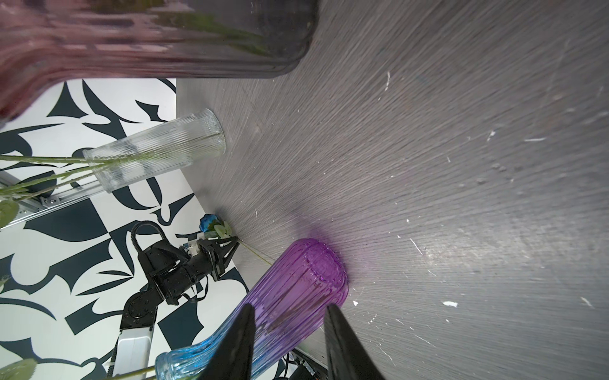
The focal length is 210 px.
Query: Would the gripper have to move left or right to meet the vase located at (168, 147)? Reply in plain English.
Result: I'm going with left.
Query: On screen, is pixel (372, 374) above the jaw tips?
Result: No.
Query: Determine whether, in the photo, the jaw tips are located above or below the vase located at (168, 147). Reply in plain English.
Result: In the photo, the jaw tips are below the vase located at (168, 147).
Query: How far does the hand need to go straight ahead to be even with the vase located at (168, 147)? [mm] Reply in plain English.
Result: Estimated 301 millimeters.
